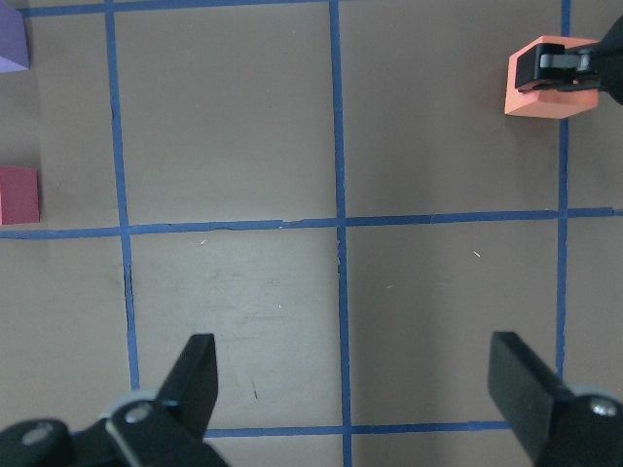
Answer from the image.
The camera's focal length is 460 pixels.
Query: Camera distance of the point at column 265, row 326? Answer in centimeters. Leave out the unit.
Result: 51.0
Query: Distance of the point at column 558, row 380 relative to the point at column 516, row 114? Answer in centimeters. Leave out the unit.
Result: 42.2
Query: Distance of the point at column 558, row 380 from the lens? Answer in centimeters. Leave out the unit.
Result: 11.3
Query: Checking: how far is the point at column 516, row 114 from my camera right now? Answer in centimeters. Leave out the unit.
Result: 47.5
Query: Distance between the point at column 445, row 374 and the point at column 265, row 326 please
Answer in centimeters. Leave out the unit.
Result: 20.9
Query: What distance separates the point at column 22, row 124 from the point at column 126, row 195? Answer in centimeters. Leave out the unit.
Result: 13.6
Query: Can you tell how far the point at column 445, row 374 is from the camera? Answer in centimeters. Leave out the unit.
Result: 51.0
